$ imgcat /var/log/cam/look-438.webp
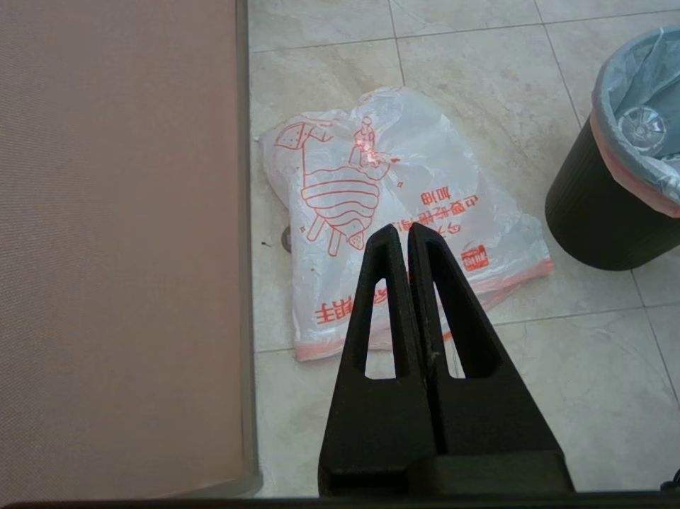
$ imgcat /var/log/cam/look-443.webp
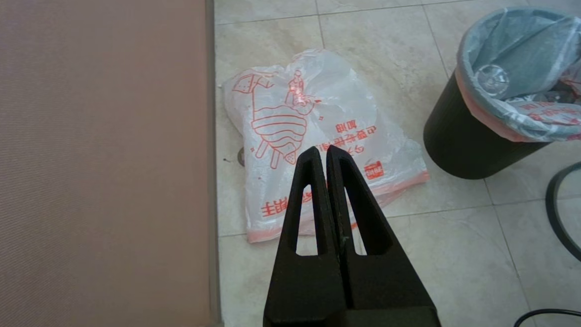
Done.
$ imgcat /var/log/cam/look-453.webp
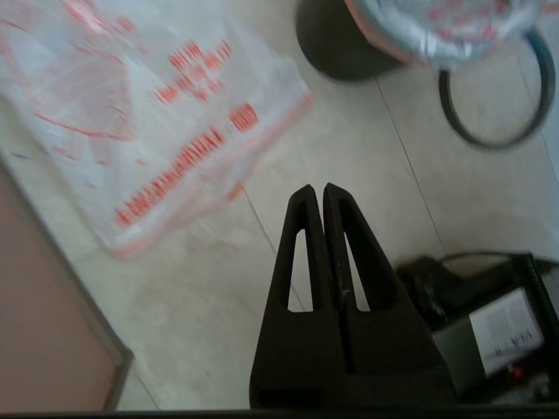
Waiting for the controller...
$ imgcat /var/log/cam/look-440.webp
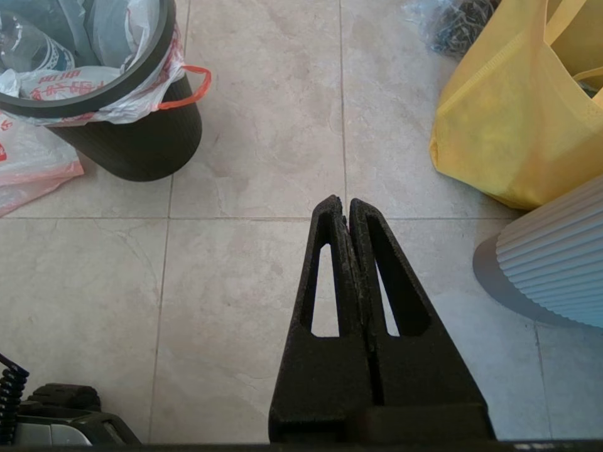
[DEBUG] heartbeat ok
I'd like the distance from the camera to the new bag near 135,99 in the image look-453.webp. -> Approx. 57.3 centimeters.
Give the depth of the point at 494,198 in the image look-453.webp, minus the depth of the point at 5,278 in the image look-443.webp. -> 55.9 centimeters.
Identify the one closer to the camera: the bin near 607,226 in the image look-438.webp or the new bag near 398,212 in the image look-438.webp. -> The bin.
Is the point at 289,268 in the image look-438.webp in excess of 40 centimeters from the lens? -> Yep.
